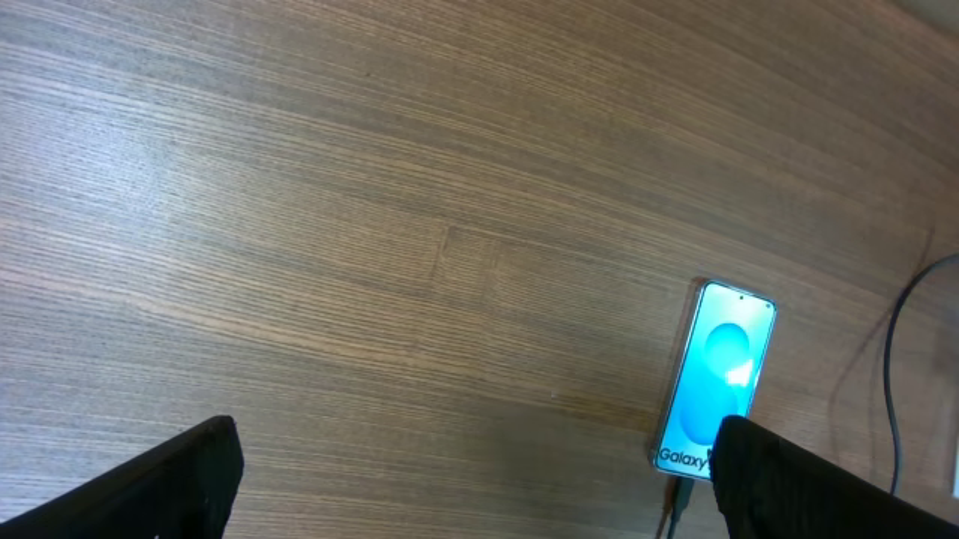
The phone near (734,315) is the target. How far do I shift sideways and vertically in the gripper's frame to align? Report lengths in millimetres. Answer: right by 193 / down by 119
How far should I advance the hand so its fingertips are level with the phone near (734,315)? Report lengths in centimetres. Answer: 24.5
